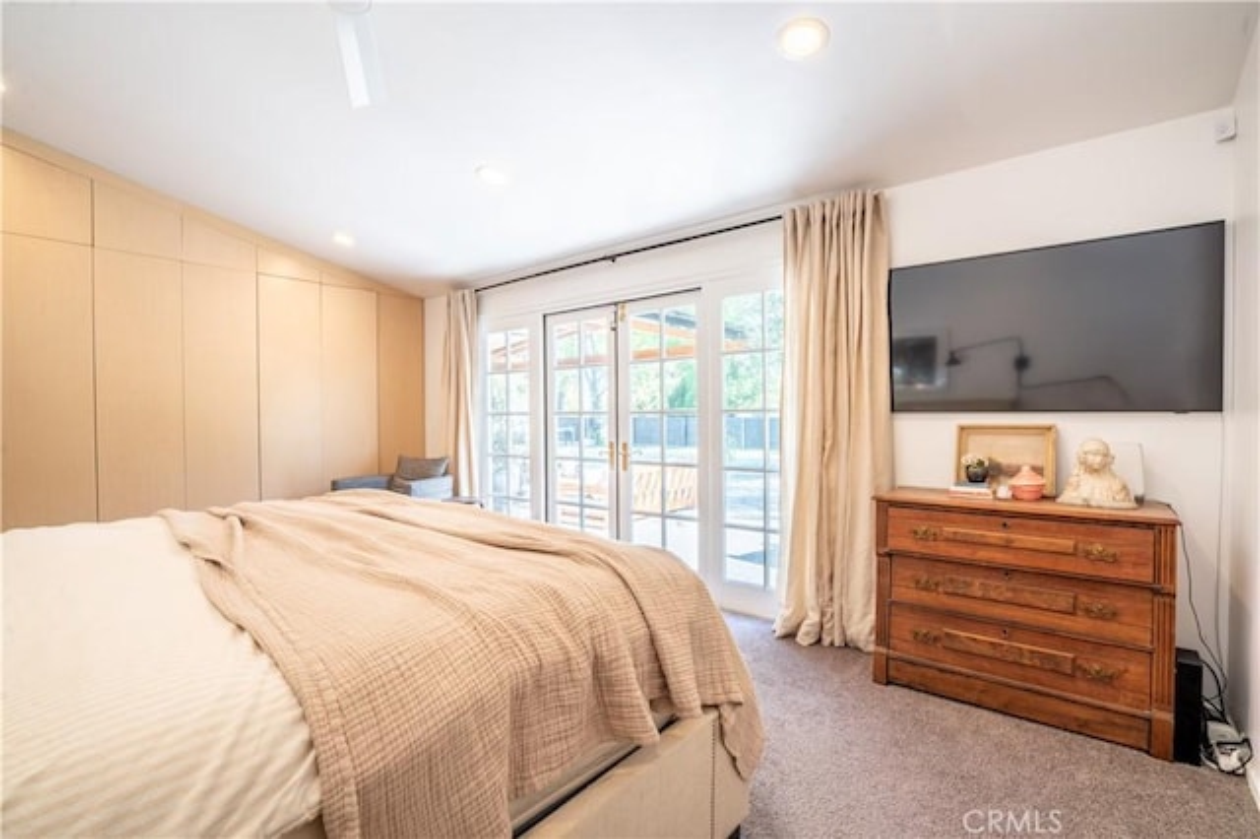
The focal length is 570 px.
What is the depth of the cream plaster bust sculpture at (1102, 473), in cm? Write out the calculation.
Edge pixels: (1058, 499), (1135, 499)
True span ≈ 30.4 cm
Apparent span = 1135 − 1058 = 77 px
Distance from the camera = focal length × true span / apparent span = 570 × 30.4 / 77 = 225.0 cm
